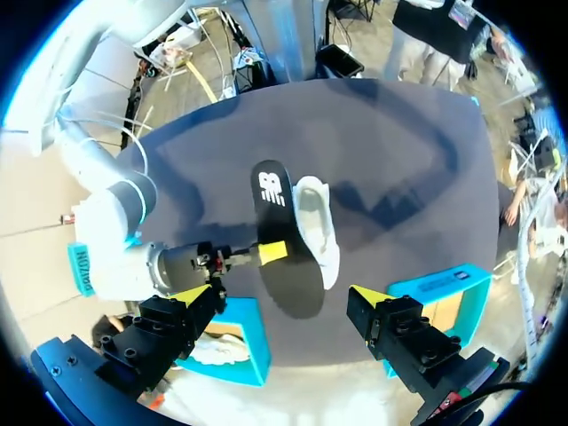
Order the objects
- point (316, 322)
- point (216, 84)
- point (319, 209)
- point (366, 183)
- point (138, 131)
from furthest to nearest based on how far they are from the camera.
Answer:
point (138, 131), point (216, 84), point (316, 322), point (366, 183), point (319, 209)

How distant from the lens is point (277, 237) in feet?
0.865

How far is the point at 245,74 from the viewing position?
36.63 inches

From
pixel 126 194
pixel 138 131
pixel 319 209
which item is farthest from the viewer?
pixel 138 131

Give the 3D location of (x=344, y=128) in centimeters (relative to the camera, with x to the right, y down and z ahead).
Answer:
(17.3, -24.7, 45.7)

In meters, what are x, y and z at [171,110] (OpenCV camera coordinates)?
(-1.070, -1.035, 1.367)

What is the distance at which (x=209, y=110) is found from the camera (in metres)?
0.516

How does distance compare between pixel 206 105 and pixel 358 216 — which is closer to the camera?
pixel 358 216

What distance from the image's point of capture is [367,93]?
43.2cm

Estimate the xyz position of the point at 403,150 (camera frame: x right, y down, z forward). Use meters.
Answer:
(0.347, -0.192, 0.433)

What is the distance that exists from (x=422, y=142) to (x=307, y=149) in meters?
0.362

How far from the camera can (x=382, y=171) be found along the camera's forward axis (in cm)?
45.1

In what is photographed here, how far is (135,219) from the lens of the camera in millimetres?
257

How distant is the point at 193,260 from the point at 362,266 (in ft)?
1.433

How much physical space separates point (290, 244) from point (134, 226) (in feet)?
0.897

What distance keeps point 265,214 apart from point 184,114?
5.453ft

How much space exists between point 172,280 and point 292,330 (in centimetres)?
45.8

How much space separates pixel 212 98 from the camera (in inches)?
50.50

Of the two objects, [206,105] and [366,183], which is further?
[206,105]

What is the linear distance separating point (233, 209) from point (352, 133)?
0.401 meters

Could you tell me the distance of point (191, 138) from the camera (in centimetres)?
53.4

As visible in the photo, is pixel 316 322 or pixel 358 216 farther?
pixel 316 322

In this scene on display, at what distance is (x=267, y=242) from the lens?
265 mm
